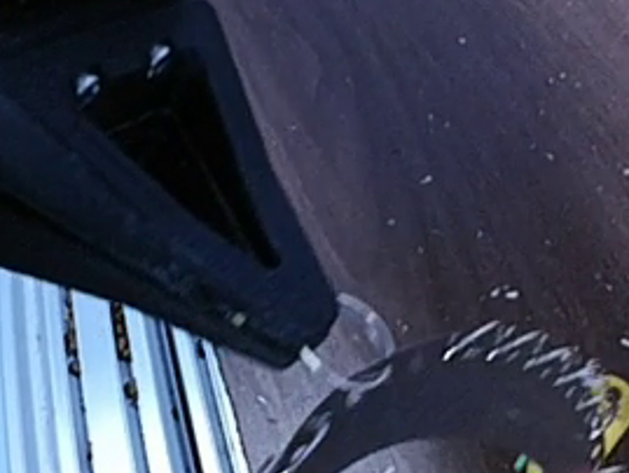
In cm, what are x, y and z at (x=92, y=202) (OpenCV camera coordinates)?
(-3.8, -0.6, 13.3)

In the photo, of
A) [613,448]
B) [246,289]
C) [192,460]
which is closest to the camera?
[246,289]

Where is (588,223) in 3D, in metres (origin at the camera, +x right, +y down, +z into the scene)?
(0.110, -0.005, 0.307)

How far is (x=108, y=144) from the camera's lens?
135 millimetres

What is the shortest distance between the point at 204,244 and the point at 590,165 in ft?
0.743

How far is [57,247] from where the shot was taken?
5.66 inches

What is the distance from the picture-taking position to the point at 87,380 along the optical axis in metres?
0.368

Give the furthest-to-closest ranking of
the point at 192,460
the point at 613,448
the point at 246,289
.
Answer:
1. the point at 192,460
2. the point at 613,448
3. the point at 246,289

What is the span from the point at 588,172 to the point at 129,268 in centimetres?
23.2

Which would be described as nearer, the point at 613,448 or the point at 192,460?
the point at 613,448

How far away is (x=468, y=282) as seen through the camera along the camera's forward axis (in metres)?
0.315

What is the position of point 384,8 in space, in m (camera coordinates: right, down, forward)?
(0.039, -0.123, 0.417)

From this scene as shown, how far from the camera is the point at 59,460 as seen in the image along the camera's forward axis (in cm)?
34.7

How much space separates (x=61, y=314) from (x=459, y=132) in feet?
0.719

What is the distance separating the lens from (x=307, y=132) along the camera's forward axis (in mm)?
392

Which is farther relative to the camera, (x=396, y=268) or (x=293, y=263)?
(x=396, y=268)

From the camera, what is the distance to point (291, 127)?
399mm

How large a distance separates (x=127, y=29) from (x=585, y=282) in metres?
0.210

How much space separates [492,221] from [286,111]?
13.3cm

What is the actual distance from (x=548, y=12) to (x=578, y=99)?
58 millimetres

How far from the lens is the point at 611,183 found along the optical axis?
1.019 feet

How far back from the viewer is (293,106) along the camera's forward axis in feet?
1.331
